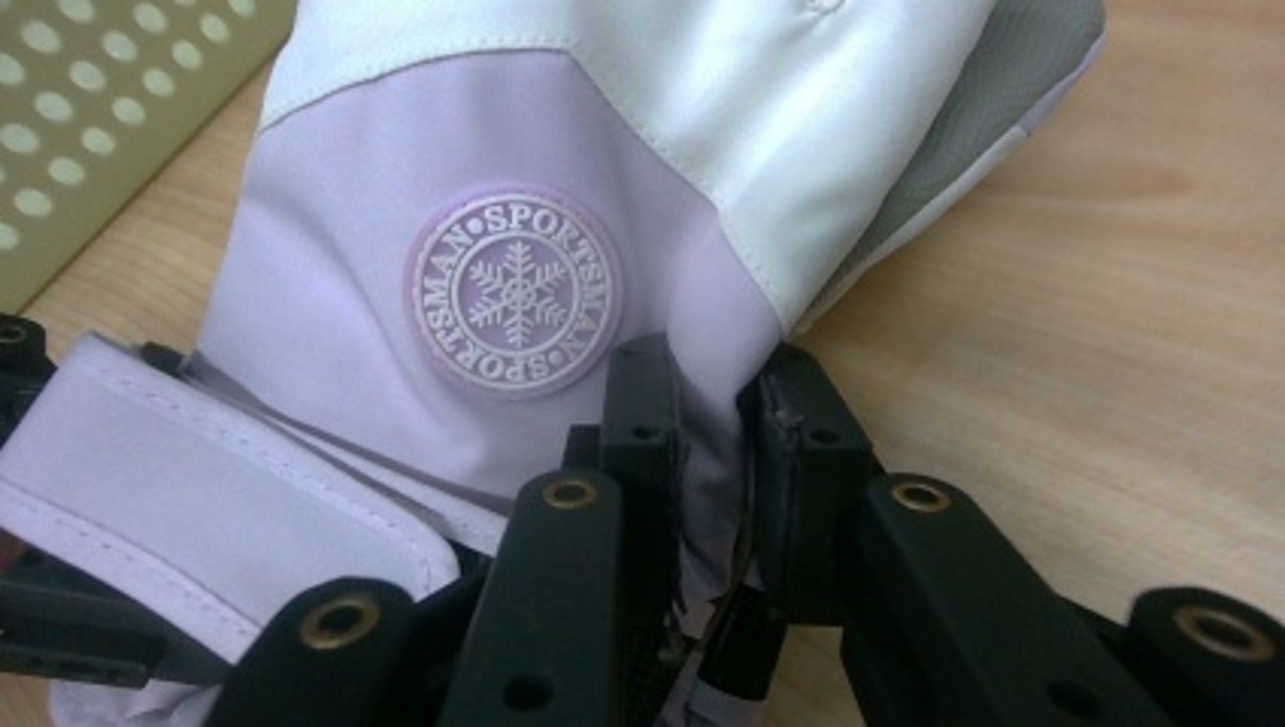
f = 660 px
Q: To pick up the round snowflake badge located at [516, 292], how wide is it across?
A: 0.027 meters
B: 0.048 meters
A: A
